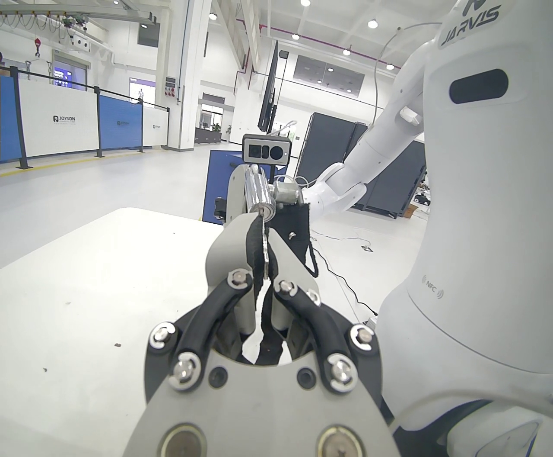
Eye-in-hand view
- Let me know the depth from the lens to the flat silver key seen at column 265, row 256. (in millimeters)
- It's 118 millimeters away.
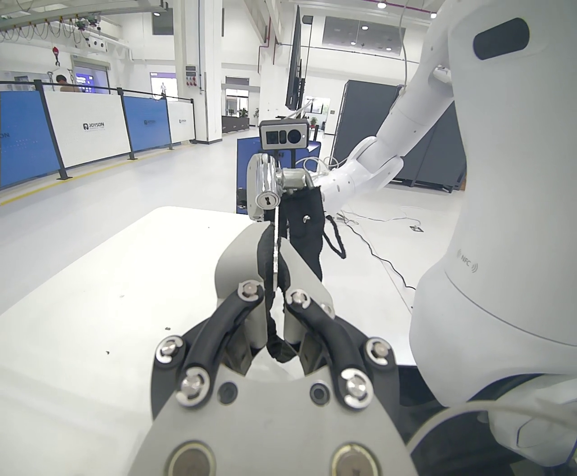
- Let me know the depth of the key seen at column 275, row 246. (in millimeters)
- It's 127 millimeters away.
